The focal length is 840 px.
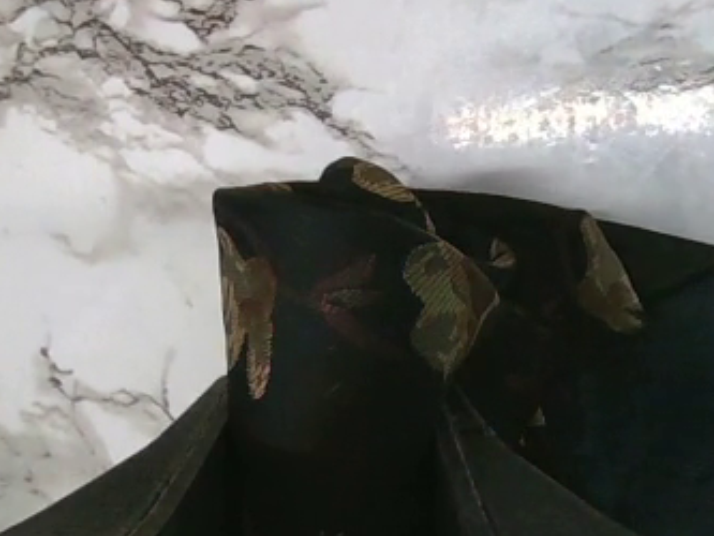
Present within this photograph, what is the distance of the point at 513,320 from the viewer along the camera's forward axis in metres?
0.157

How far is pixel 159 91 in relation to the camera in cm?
23.2

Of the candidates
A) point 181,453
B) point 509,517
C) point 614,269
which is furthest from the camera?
point 614,269

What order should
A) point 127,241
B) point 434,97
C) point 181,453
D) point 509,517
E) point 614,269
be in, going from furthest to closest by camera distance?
point 127,241, point 434,97, point 614,269, point 181,453, point 509,517

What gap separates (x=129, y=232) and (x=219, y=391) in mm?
120

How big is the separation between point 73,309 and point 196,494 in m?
0.177

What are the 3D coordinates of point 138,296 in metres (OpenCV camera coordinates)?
(-0.063, 0.009, 0.245)

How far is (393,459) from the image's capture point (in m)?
0.113

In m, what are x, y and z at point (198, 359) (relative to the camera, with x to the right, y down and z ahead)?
(-0.044, 0.026, 0.235)

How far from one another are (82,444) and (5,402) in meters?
0.038

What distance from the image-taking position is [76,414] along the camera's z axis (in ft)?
0.871

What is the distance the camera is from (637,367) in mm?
159

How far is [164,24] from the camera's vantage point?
22.8 centimetres

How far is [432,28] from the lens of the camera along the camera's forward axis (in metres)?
0.187

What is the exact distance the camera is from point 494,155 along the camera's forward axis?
183mm

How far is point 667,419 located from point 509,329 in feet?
0.115

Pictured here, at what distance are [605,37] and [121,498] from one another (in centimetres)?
12.9

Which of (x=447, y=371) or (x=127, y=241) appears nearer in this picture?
(x=447, y=371)

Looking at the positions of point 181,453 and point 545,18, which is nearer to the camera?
point 181,453

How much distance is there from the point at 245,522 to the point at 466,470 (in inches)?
1.37

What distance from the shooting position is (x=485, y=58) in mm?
181

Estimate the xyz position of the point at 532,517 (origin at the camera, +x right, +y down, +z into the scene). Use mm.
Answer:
(18, 25, 84)

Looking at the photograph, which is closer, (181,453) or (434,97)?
(181,453)
